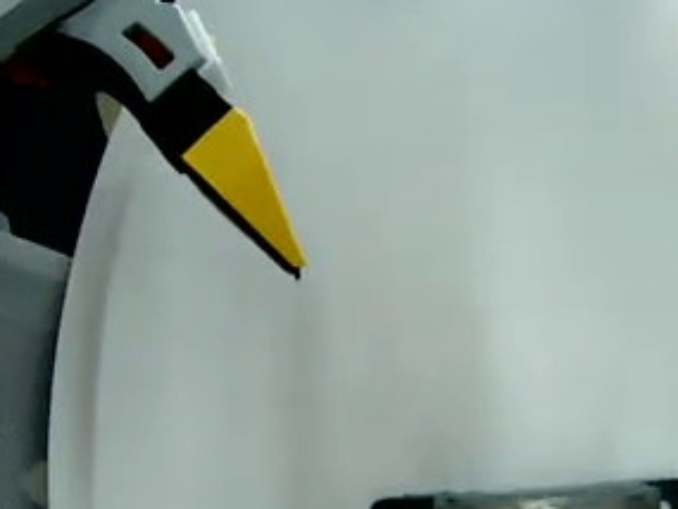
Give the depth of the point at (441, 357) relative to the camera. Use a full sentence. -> From the lens, the point at (441, 357) is about 213 millimeters away.
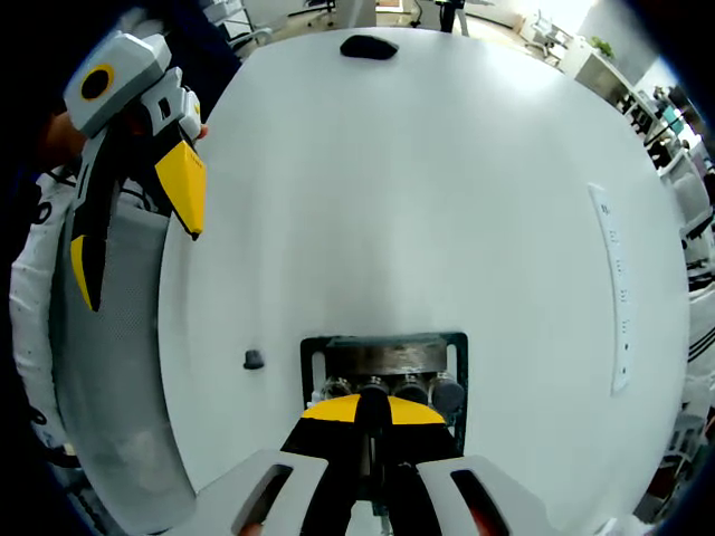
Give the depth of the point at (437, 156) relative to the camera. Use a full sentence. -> From the lens, the point at (437, 156) is about 215 millimeters away.
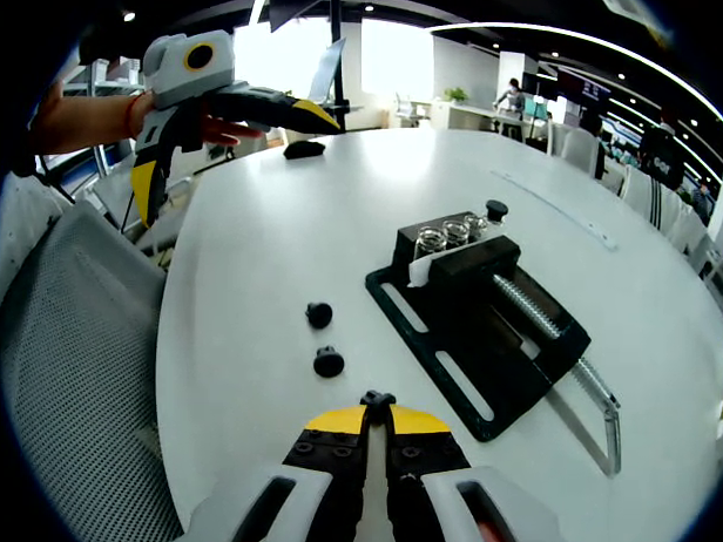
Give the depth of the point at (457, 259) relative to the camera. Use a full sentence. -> From the lens, the point at (457, 259) is about 154 millimeters away.
